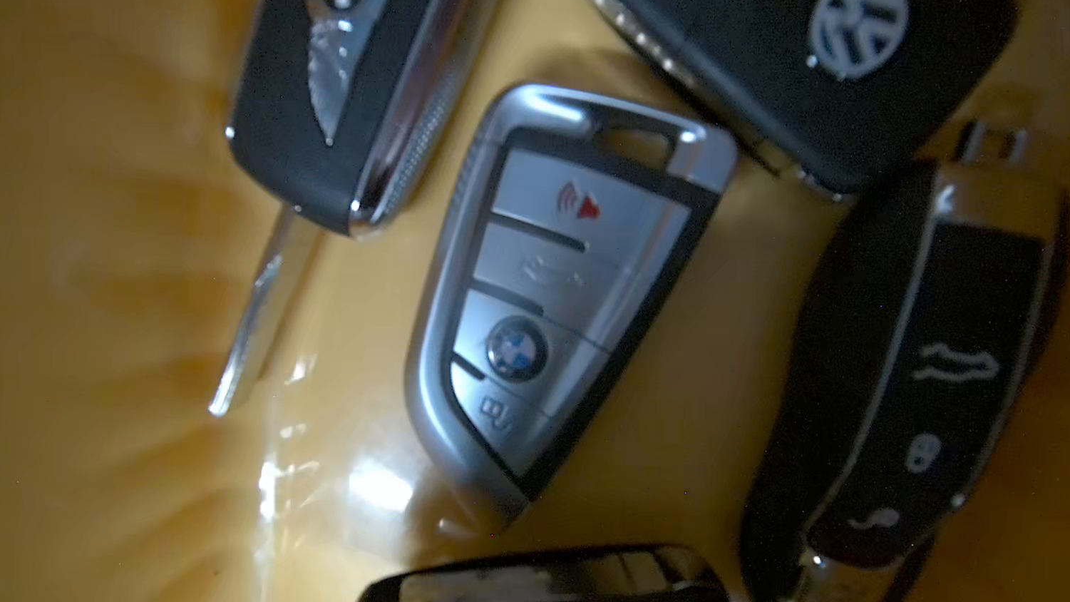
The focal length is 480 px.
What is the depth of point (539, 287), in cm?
8.0
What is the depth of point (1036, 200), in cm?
6.5
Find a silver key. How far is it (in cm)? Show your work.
Pixel: (556, 312)
Edge pixels: (440, 236), (642, 337)
Size in pixels = √((642 − 440)² + (337 − 236)²) = 226 px
Real size ≈ 3.8 cm
Depth = focal length × real size ÷ size in pixels = 480 × 3.8 ÷ 226 = 8.1 cm
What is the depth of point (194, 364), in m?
0.093
